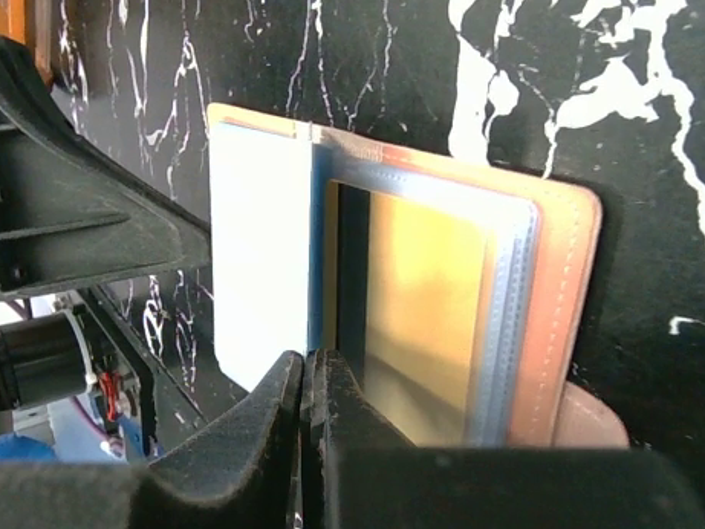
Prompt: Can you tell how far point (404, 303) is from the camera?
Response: 6.1 inches.

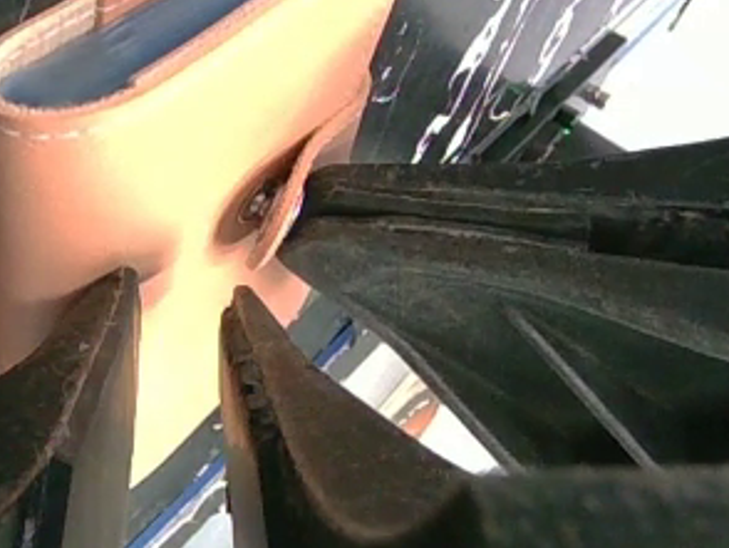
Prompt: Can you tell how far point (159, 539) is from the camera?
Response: 13.4 inches.

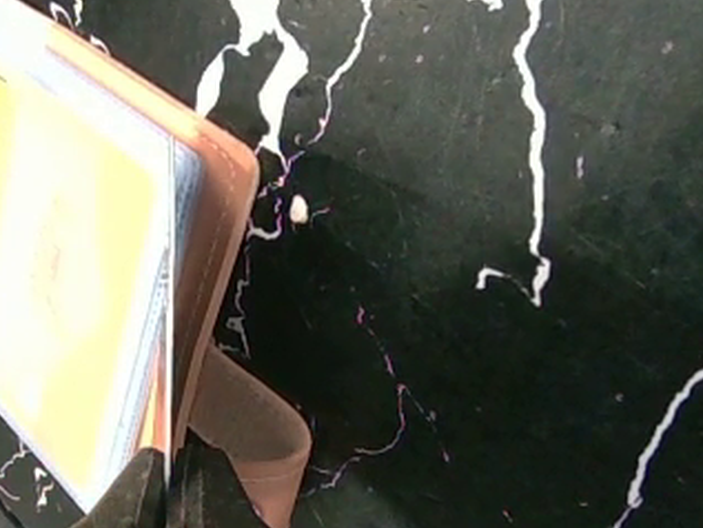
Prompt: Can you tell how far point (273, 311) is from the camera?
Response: 6.2 inches.

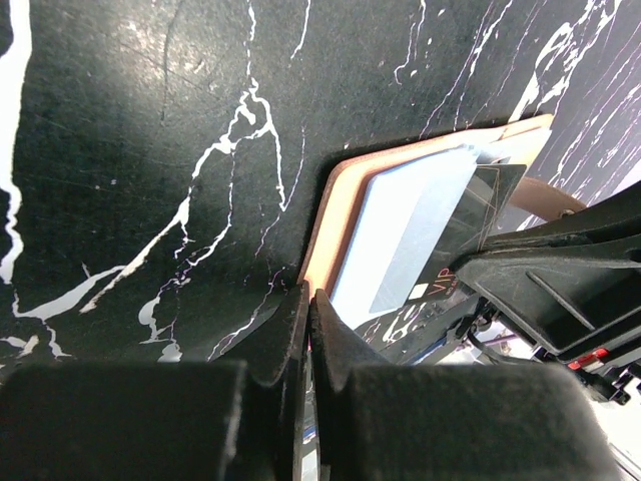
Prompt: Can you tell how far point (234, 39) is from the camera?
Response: 3.0 inches.

